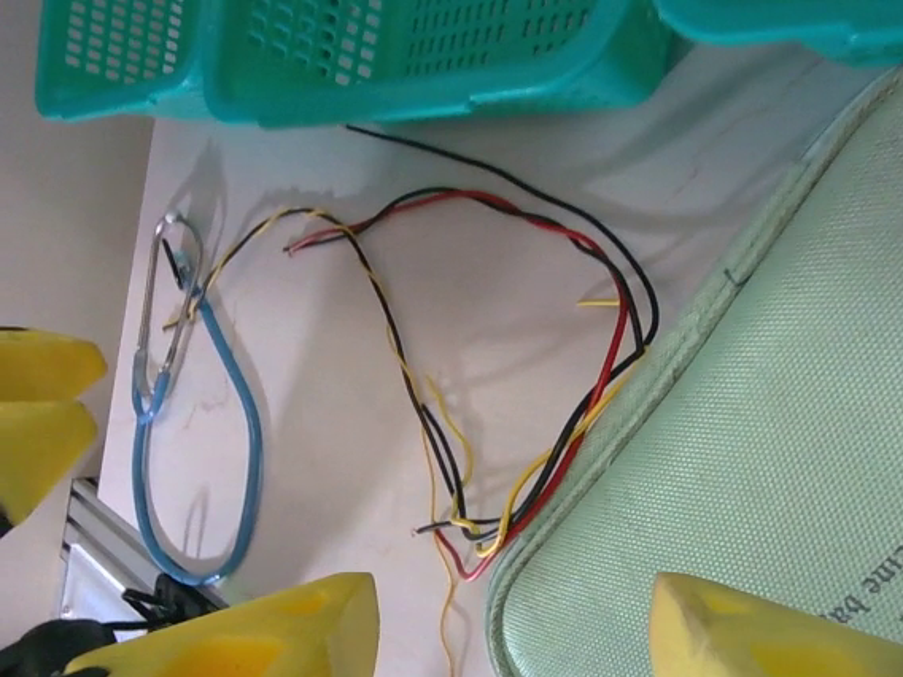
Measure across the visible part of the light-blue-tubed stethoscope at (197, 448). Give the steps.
Real span ≈ 29.2 cm
Endpoints: (197, 234), (197, 585)
Span in pixels = 585 - 234 = 351 px
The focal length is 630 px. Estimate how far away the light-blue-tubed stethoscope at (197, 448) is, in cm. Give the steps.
Distance from the camera = focal length × real span / span in pixels = 630 × 29.2 / 351 = 52.4 cm
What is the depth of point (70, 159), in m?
0.60
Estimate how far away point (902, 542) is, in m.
0.16
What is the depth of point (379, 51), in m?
0.40
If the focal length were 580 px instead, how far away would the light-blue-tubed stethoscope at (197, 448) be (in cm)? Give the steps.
Distance from the camera = focal length × real span / span in pixels = 580 × 29.2 / 351 = 48.3 cm
